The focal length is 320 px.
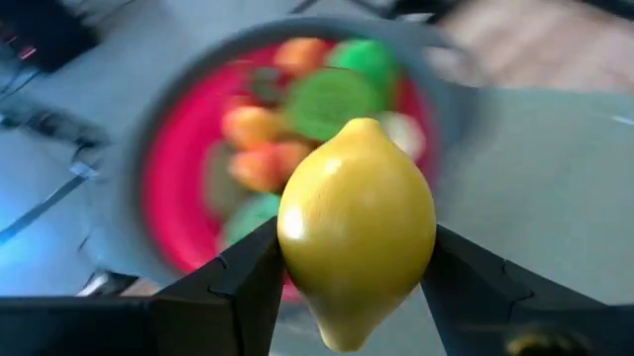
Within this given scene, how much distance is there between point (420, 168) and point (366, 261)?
4.32 inches

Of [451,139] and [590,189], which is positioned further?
[590,189]

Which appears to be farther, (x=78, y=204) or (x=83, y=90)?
(x=83, y=90)

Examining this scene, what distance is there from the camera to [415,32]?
19.7 centimetres

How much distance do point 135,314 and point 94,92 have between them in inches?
98.57

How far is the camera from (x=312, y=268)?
8.0 cm

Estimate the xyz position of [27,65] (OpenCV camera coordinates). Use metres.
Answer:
(-1.955, -0.771, 2.125)

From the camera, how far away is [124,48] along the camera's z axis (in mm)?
2165

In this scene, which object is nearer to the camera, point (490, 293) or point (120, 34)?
point (490, 293)

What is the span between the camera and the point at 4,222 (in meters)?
1.691

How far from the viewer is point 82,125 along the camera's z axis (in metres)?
1.556

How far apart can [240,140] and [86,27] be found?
271.2 cm

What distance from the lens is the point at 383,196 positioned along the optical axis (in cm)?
7.8

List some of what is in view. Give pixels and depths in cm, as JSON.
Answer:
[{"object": "fruit-filled red bowl", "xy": [163, 188], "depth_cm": 21.1}, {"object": "yellow lemon", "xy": [357, 227], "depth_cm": 7.6}]

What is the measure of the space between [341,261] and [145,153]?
18.6cm

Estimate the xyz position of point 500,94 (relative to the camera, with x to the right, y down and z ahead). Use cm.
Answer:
(14.5, -6.9, 25.4)

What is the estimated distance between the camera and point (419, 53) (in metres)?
0.184

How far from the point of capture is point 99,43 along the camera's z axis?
2.262 metres
